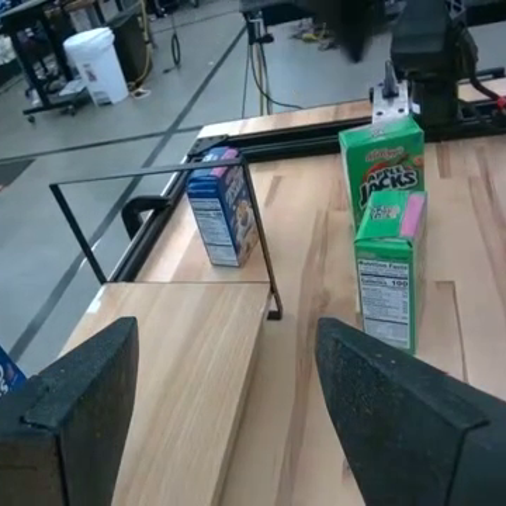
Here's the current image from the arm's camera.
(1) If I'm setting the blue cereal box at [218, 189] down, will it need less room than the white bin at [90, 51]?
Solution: Yes.
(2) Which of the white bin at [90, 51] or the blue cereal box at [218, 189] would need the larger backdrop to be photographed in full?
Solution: The white bin.
